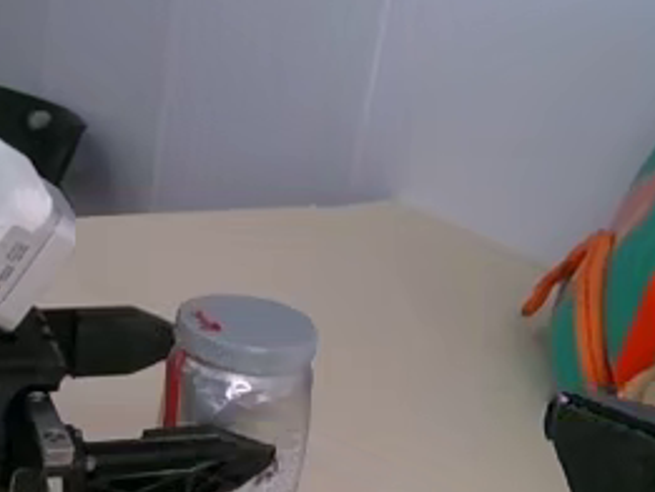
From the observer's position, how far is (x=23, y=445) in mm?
280

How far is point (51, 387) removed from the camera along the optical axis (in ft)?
0.97

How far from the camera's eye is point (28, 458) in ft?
0.92

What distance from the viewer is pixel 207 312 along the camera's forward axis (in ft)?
1.18

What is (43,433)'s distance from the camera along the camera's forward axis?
0.28 meters

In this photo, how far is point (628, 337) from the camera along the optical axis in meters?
0.58

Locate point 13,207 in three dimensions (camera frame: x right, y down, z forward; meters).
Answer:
(-0.081, -0.011, 0.250)

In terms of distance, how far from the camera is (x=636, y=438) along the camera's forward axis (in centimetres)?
9.1

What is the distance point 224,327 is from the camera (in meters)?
0.35

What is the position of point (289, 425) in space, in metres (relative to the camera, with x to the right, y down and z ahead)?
(-0.014, 0.064, 0.355)

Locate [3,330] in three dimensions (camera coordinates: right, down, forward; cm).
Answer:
(-9.6, 2.4, 28.4)

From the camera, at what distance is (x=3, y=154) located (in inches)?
10.26
